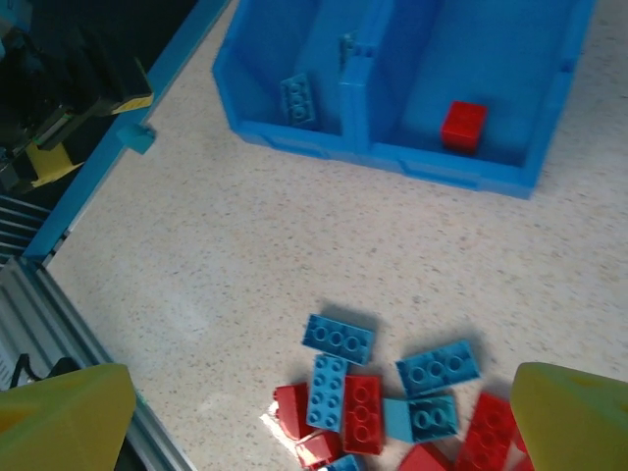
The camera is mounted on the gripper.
The divider at (358, 74) closer than 5 inches to the fingertips? Return a boolean.
Answer:
False
